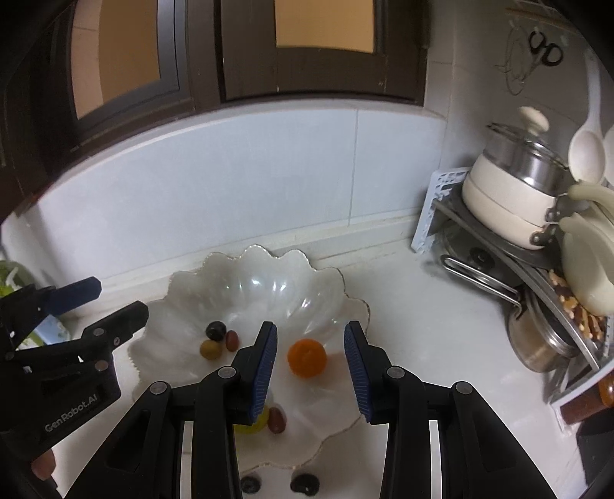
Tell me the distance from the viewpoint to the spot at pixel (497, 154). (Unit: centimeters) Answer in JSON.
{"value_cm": 21.9}
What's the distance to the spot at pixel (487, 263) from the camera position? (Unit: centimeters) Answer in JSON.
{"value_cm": 35.4}
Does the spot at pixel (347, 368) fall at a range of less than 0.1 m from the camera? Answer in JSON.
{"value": false}
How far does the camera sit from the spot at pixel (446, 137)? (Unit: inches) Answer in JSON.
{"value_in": 13.0}
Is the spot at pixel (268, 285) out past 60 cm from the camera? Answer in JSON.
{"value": false}
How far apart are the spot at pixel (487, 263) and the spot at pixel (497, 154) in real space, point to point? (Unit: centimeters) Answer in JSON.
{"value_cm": 21.4}
